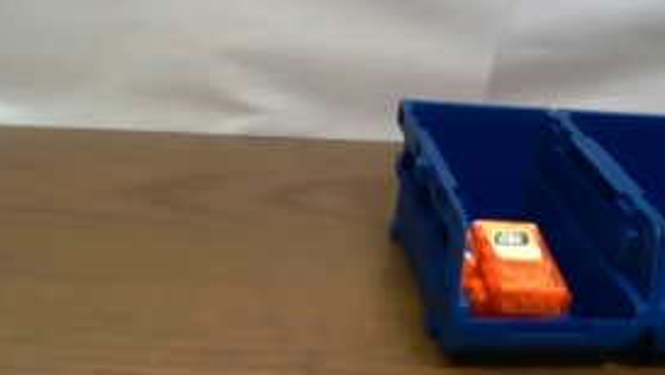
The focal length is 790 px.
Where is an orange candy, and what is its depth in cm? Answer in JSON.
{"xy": [512, 283], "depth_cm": 38.4}
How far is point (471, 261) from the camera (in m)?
0.404
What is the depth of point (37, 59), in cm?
58.0
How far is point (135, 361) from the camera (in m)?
0.382
